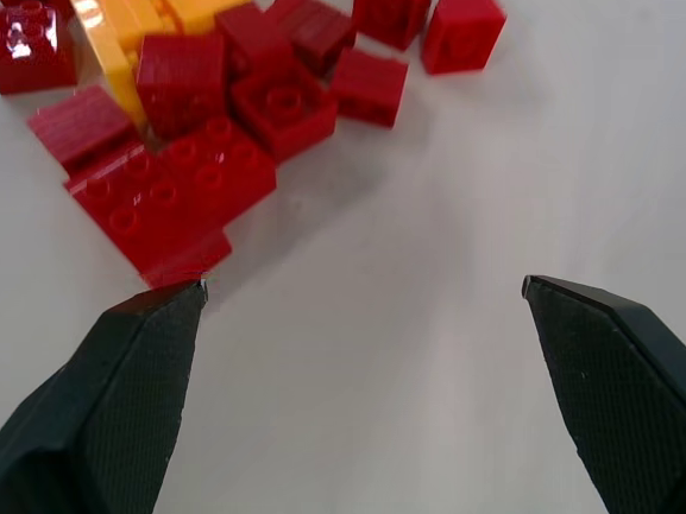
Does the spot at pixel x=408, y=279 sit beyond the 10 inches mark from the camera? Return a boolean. False
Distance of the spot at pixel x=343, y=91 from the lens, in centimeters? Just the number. 19.3
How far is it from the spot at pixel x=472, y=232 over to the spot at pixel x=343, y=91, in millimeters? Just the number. 78
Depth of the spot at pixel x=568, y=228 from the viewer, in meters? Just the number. 0.192
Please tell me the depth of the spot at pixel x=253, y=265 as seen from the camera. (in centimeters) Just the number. 17.3
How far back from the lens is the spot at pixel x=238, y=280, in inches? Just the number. 6.7
